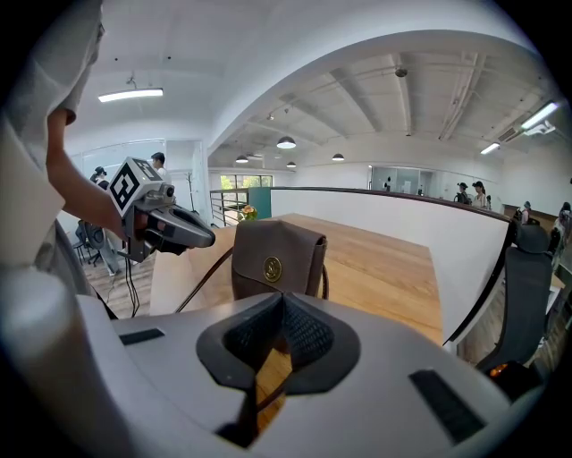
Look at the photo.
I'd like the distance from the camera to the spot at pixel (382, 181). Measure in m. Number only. 5.58
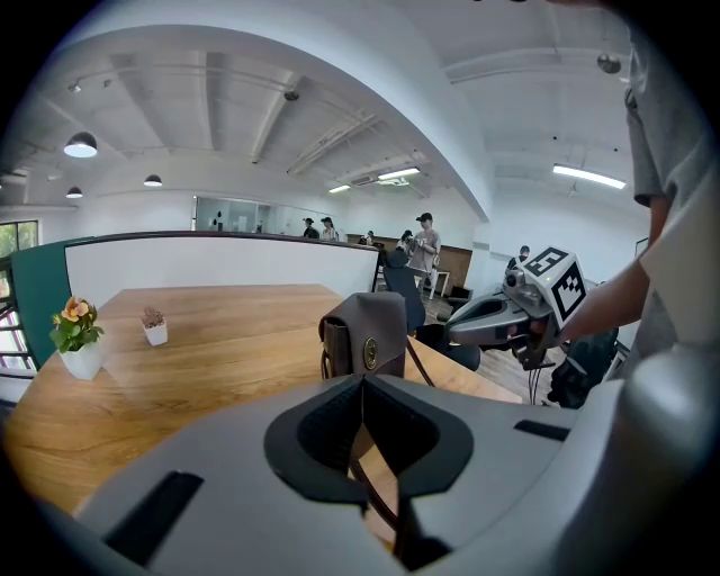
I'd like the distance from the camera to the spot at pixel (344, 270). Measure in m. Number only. 1.09
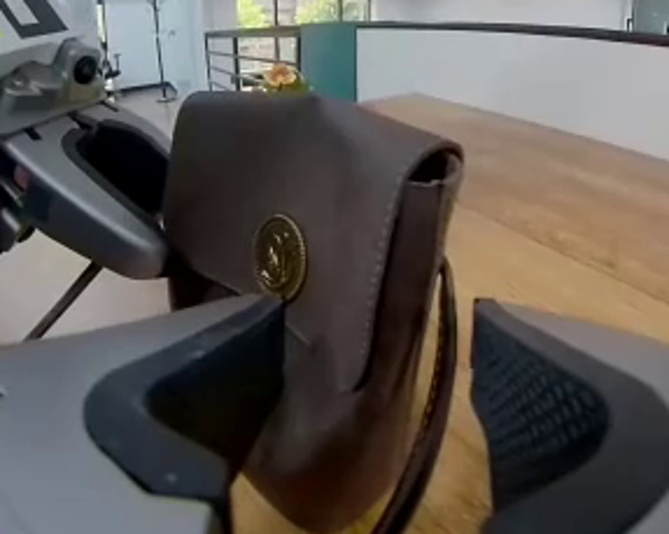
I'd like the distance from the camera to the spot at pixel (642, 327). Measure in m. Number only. 0.26
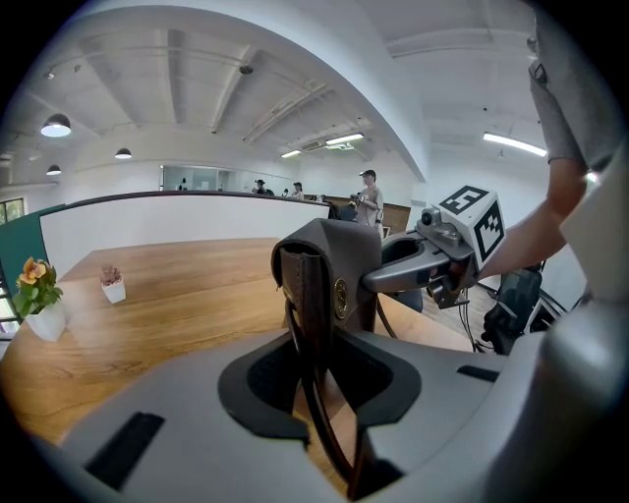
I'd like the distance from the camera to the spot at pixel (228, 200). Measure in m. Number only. 0.67
